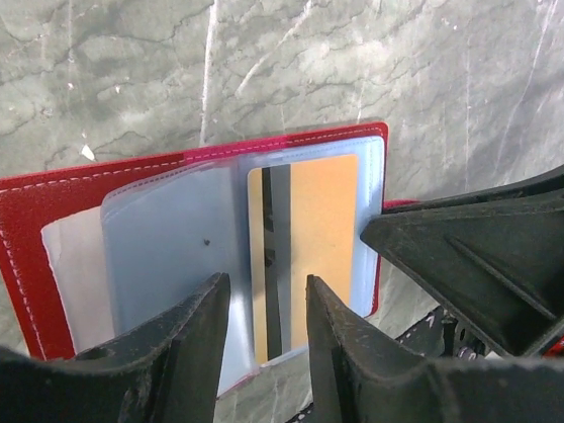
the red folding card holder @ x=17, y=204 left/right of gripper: left
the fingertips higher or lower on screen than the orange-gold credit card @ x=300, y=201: lower
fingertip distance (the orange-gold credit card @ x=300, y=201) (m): 0.03
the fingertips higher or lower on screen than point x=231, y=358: higher
